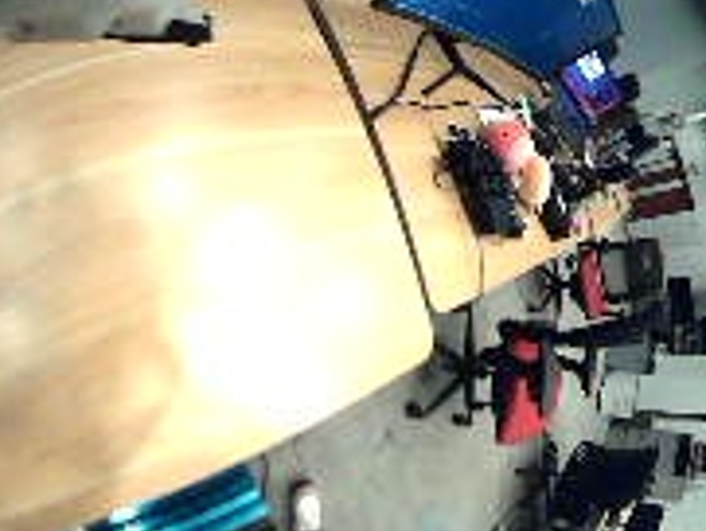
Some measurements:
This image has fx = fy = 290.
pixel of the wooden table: (157, 267)
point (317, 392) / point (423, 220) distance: 328 millimetres
